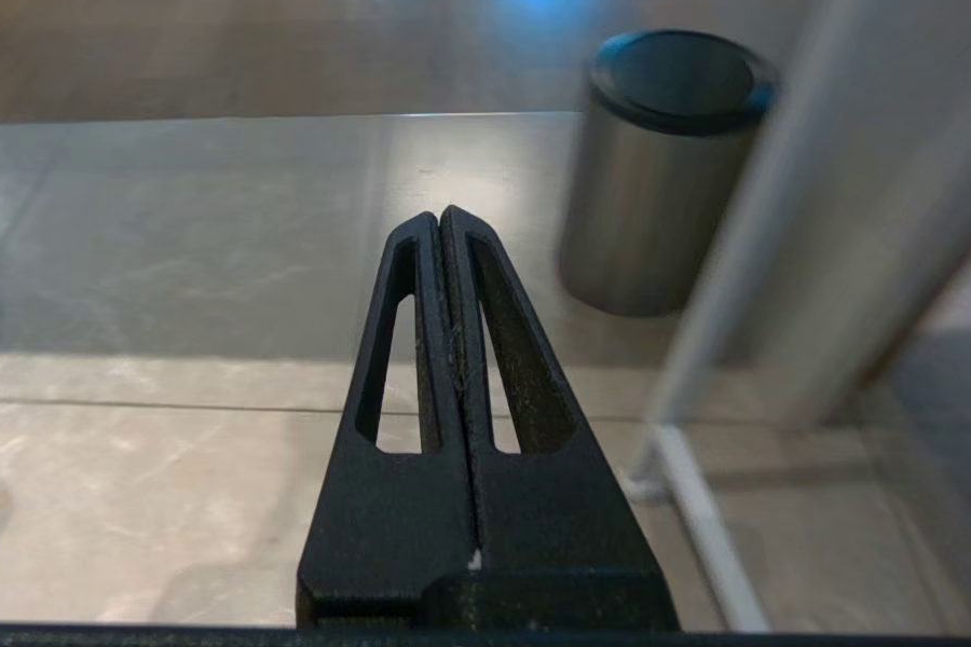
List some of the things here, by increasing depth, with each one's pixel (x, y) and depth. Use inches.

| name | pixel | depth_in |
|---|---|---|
| metal trash can | [670, 120] | 28.5 |
| black object | [680, 82] | 30.0 |

